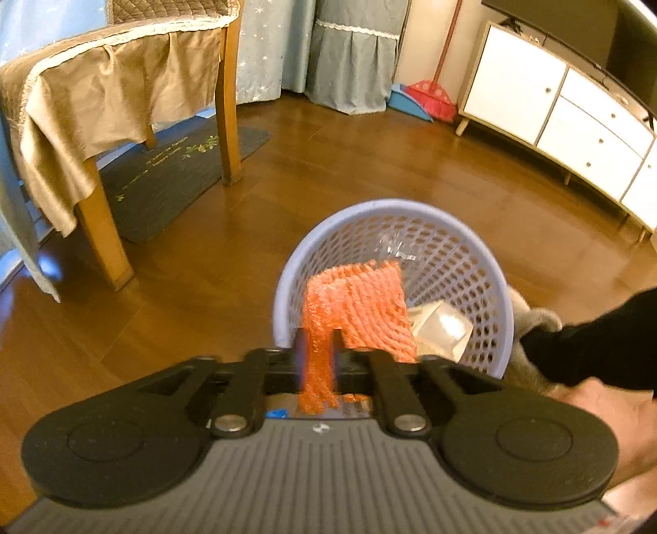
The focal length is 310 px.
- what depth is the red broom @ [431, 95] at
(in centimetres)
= 121.9
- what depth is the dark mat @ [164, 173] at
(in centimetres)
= 69.5
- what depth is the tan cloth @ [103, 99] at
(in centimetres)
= 25.1
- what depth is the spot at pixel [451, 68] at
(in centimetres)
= 113.2
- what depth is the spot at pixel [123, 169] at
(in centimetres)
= 68.5
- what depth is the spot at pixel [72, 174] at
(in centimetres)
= 23.0
